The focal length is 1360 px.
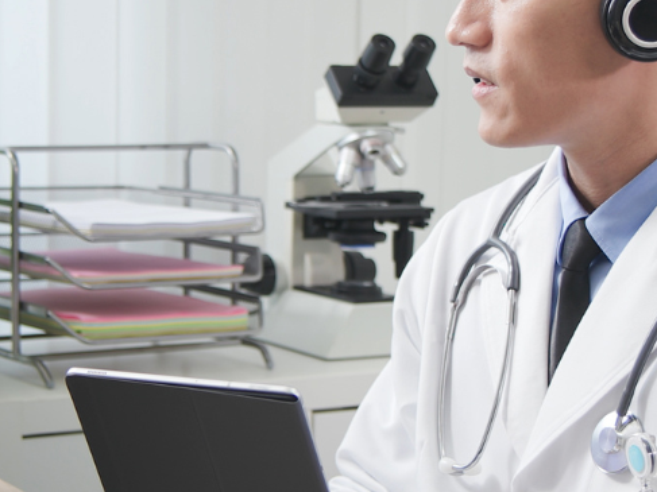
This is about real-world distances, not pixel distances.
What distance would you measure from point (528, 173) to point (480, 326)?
0.58 ft

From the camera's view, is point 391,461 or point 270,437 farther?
point 391,461

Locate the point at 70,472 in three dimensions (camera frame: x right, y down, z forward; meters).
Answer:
(-0.32, 0.28, 1.70)

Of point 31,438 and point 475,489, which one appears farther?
point 31,438

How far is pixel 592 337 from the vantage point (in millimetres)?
1189

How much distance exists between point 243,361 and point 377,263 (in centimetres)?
44

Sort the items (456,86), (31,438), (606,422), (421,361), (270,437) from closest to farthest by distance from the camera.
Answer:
1. (270,437)
2. (606,422)
3. (421,361)
4. (31,438)
5. (456,86)

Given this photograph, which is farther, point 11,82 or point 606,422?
point 11,82

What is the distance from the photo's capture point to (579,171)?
130 centimetres

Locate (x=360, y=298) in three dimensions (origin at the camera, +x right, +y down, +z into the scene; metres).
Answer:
(0.05, 0.08, 2.02)

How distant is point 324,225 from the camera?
207 centimetres

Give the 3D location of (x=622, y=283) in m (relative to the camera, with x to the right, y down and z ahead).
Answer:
(0.25, 0.03, 1.20)

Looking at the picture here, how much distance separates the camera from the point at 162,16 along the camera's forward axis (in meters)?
2.22

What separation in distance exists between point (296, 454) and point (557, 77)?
0.51m

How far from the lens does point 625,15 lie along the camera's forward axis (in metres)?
1.16

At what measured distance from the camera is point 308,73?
92.9 inches

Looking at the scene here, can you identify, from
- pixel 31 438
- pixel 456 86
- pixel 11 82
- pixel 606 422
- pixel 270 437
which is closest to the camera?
pixel 270 437

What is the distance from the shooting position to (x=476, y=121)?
2566 mm

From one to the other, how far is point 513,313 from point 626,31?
289mm

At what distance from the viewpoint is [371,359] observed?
6.58ft

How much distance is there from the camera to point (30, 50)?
2098 millimetres

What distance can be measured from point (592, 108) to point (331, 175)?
35.8 inches

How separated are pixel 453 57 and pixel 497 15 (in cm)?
124
